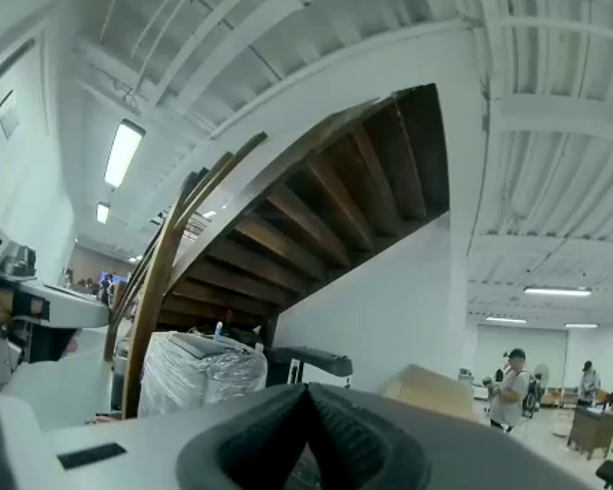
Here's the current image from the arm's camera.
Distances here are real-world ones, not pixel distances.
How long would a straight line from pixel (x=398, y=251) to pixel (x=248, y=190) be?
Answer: 1.36 meters.
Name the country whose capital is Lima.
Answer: Peru
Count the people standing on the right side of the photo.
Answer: There are two people on the right side.
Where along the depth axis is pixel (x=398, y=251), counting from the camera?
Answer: 1.79 meters.
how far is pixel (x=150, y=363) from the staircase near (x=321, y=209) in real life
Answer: 1.42 meters.
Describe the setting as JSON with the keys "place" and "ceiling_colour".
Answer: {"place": "large indoor workspace", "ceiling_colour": "white"}
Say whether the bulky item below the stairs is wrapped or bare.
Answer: It is wrapped in clear plastic.
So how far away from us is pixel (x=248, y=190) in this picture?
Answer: 1.16 meters.
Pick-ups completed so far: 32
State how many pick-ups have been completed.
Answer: 32 pick-ups
